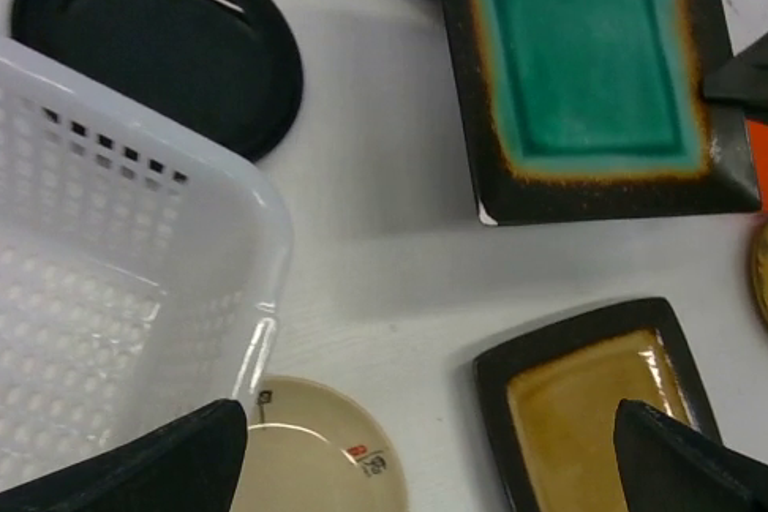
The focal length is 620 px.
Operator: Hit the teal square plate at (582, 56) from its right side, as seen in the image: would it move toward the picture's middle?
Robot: yes
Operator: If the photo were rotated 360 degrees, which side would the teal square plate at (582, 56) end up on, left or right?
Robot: right
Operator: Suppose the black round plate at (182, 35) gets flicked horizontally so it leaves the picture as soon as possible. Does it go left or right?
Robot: left
